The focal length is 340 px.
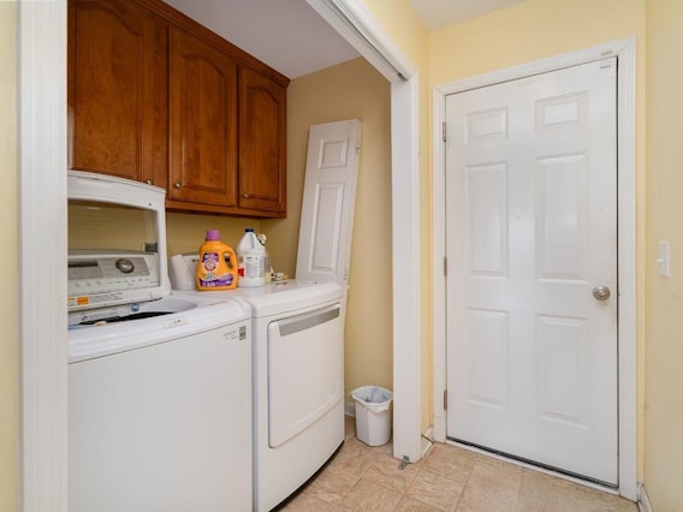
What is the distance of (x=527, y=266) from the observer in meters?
1.78

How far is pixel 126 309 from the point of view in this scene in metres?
1.43

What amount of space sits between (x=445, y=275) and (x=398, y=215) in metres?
0.48

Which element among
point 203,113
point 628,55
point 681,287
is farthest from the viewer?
point 203,113

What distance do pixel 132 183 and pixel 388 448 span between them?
1865mm

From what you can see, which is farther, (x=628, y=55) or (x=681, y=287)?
(x=628, y=55)

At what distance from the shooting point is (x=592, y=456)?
1.64 metres

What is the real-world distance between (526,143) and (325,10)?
1.17 m

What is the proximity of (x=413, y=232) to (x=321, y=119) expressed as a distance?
118cm

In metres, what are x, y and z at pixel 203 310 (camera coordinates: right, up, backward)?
(-0.50, -0.20, -1.26)

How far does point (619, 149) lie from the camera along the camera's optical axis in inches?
60.7

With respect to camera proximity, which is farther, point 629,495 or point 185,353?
point 629,495

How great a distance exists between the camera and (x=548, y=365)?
174 cm

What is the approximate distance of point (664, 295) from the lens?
1.26 m

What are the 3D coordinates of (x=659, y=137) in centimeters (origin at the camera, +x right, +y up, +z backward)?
(124, 46, -132)

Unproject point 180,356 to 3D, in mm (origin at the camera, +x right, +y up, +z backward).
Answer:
(-522, -327, -1134)

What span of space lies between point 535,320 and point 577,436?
1.92 feet

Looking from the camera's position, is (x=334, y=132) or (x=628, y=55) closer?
(x=628, y=55)

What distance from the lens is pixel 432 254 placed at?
6.59ft

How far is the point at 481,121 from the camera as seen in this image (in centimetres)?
188

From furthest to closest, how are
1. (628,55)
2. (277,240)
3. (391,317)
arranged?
1. (277,240)
2. (391,317)
3. (628,55)

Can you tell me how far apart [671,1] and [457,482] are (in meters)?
2.15

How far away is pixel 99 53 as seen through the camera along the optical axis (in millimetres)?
1431
